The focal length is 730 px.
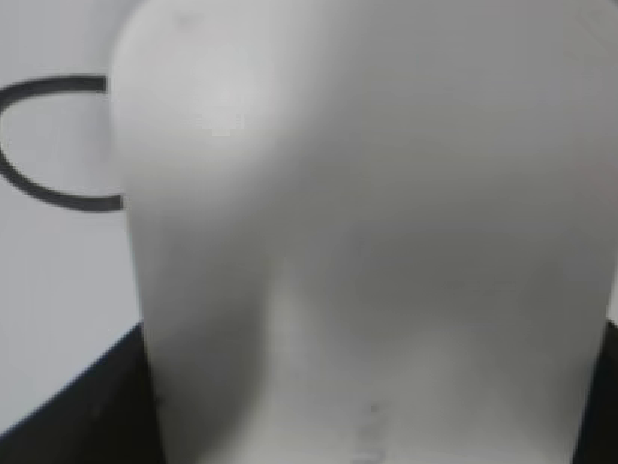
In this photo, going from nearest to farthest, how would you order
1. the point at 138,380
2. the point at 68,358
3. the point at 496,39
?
1. the point at 496,39
2. the point at 138,380
3. the point at 68,358

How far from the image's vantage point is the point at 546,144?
0.08m

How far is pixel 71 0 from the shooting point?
15.3cm

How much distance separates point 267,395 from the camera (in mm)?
101

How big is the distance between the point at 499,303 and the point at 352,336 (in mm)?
19

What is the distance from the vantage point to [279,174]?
0.09m

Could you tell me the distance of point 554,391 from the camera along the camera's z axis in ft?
0.32

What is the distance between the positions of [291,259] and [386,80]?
25 millimetres

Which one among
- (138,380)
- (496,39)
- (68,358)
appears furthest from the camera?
(68,358)

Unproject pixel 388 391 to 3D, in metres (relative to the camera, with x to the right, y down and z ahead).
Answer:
(0.011, 0.021, 0.099)

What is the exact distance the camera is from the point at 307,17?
0.256 feet

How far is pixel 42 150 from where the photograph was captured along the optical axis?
16.5cm

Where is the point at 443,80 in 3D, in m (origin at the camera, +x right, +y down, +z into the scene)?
(0.015, -0.017, 0.080)

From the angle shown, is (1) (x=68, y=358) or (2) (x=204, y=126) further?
(1) (x=68, y=358)

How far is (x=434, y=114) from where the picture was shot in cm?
8.2

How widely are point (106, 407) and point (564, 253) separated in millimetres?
58

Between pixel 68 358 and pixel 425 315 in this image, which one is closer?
pixel 425 315

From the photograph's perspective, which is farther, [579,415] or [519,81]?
[579,415]

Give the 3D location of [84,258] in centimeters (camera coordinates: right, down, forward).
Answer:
(-5.0, 0.6, 17.2)

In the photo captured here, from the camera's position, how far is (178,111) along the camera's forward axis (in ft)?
0.27
